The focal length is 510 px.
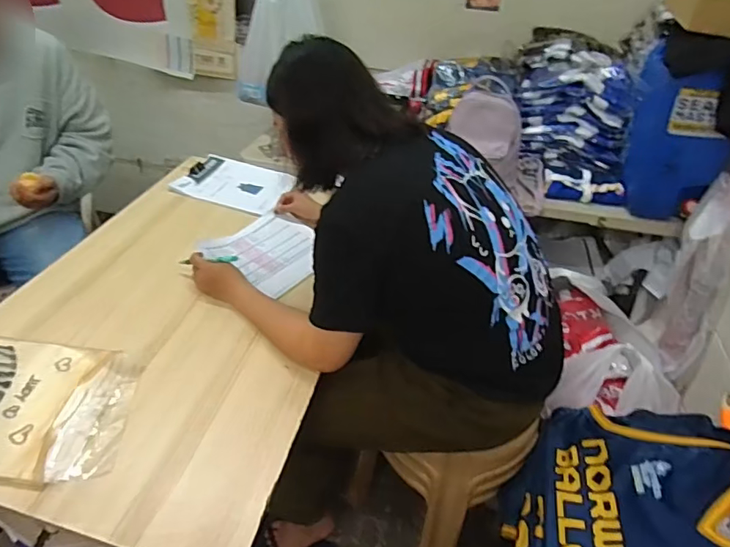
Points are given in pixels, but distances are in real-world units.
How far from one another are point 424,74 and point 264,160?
60.3cm

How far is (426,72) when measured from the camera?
5.304ft

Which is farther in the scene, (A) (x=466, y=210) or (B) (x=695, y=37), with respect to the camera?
(B) (x=695, y=37)

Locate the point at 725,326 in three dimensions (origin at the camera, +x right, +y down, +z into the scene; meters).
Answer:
(0.766, 0.112, 1.088)

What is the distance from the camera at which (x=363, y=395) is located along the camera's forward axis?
0.932m

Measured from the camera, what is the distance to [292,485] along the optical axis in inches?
42.56

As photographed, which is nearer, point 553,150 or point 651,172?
point 651,172

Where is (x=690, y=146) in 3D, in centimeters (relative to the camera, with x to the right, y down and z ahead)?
(72.5, -28.5, 111.9)

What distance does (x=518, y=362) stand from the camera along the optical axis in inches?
32.48

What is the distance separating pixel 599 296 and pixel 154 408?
1.057m

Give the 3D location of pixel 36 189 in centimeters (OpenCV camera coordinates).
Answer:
(-75.5, -19.5, 115.1)

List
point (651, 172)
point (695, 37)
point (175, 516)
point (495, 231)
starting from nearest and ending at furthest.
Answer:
point (175, 516), point (495, 231), point (695, 37), point (651, 172)

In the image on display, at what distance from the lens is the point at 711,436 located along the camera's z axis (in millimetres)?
910

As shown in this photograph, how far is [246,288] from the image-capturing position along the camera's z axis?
0.957 meters

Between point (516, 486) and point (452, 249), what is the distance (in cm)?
53.9

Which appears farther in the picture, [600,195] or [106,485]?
[600,195]

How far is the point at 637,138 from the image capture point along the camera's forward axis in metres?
1.226

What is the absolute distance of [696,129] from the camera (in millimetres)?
1088

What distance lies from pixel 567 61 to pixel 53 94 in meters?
1.399

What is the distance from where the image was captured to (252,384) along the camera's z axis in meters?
0.872

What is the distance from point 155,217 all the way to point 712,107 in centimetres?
125.6

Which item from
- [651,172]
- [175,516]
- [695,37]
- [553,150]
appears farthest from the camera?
[553,150]

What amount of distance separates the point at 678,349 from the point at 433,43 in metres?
1.153
